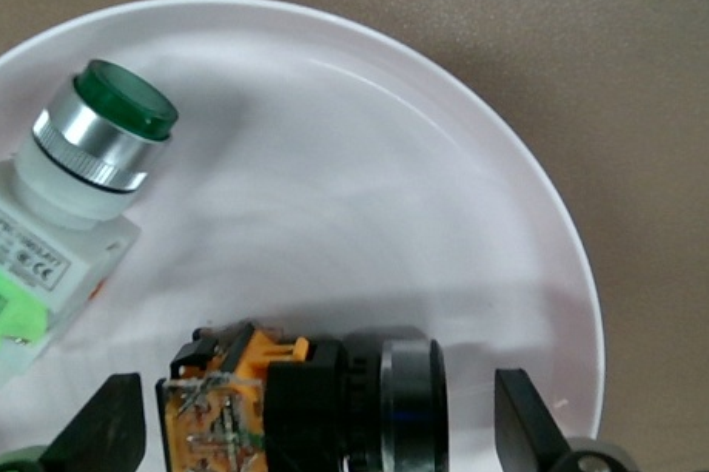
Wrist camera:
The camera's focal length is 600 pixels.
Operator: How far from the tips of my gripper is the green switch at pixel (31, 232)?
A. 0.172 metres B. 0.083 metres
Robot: B
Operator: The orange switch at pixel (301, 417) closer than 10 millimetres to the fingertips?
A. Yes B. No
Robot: B
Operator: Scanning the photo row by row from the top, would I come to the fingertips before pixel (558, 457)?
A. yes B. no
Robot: A
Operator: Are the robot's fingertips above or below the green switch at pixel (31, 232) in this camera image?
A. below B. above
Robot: A
